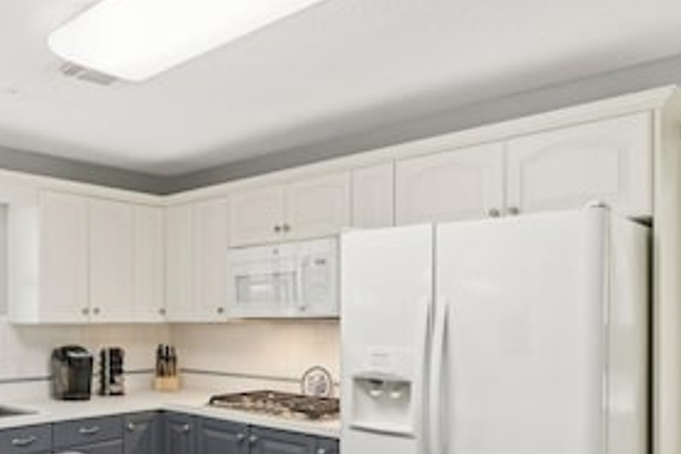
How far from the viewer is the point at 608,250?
2409 millimetres

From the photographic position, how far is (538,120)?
2.94 metres

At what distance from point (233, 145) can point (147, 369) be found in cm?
165

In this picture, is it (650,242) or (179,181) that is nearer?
(650,242)

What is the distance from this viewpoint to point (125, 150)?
3965 millimetres

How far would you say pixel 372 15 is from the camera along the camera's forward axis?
2439mm

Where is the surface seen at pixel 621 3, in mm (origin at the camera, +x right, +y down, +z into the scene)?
(836, -690, 2544)

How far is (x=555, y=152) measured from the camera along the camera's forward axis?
9.58 ft

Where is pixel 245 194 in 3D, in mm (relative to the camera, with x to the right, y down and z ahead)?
(-577, -185, 3954)

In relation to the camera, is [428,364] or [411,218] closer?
[428,364]

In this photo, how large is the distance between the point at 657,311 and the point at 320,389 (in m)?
1.75

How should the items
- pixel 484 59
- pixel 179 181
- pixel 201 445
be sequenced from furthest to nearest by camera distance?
pixel 179 181 → pixel 201 445 → pixel 484 59

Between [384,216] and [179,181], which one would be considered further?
[179,181]

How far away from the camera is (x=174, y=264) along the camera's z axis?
426cm

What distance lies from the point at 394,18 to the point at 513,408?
1370 millimetres

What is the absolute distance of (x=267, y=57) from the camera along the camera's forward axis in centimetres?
274

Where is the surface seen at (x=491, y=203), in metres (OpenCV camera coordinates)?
(0.58, -0.08, 3.07)

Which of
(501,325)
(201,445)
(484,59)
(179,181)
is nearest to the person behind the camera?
(501,325)

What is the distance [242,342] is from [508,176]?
79.1 inches

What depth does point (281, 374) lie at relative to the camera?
4077mm

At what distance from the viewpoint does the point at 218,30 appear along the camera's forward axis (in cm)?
195

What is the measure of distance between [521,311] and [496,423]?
392 millimetres

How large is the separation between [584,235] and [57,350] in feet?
9.51
